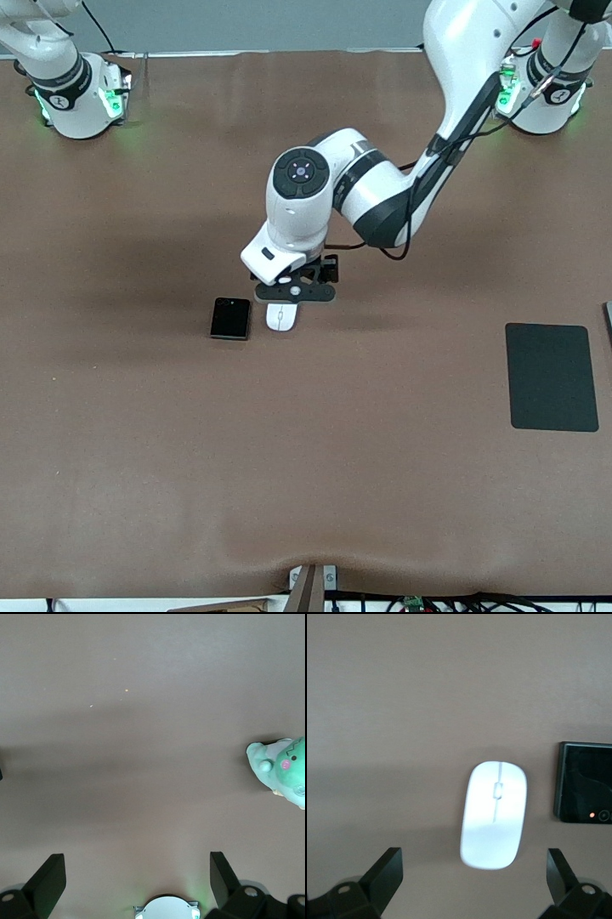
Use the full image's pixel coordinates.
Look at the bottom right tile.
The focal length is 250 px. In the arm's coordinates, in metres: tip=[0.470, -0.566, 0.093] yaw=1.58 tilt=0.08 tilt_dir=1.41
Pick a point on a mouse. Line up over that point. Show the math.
Mouse: pixel (494, 813)
Spot straight below the gripper: (473, 827)
Offset right in the image ~ 0.020 m
Offset up in the image ~ 0.013 m
Image right, in the arm's axes = (cos(yaw), sin(yaw)) = (cos(1.58), sin(1.58)) = (-0.009, 1.000)
Image up, in the arm's axes = (-sin(yaw), cos(yaw)) = (-1.000, -0.009)
Move = offset right * image right + offset up * image up = 0.020 * (-0.009, 1.000) + 0.013 * (-1.000, -0.009) = (-0.013, 0.020) m
Target = tip + move = (0.470, -0.566) + (-0.013, 0.020) = (0.457, -0.546) m
Distance to move = sqrt((-0.013)**2 + 0.020**2) = 0.024 m
Already lined up (within 0.02 m)? 0.024 >= 0.02, so no
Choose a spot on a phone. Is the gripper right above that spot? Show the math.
Phone: pixel (594, 781)
Spot straight below the gripper: (473, 827)
Offset right in the image ~ 0.123 m
Offset up in the image ~ 0.039 m
Image right, in the arm's axes = (cos(yaw), sin(yaw)) = (cos(1.58), sin(1.58)) = (-0.009, 1.000)
Image up, in the arm's axes = (-sin(yaw), cos(yaw)) = (-1.000, -0.009)
Move = offset right * image right + offset up * image up = 0.123 * (-0.009, 1.000) + 0.039 * (-1.000, -0.009) = (-0.040, 0.123) m
Target = tip + move = (0.470, -0.566) + (-0.040, 0.123) = (0.430, -0.443) m
Distance to move = sqrt((-0.040)**2 + 0.123**2) = 0.129 m
Lined up (within 0.02 m)? 0.129 >= 0.02, so no
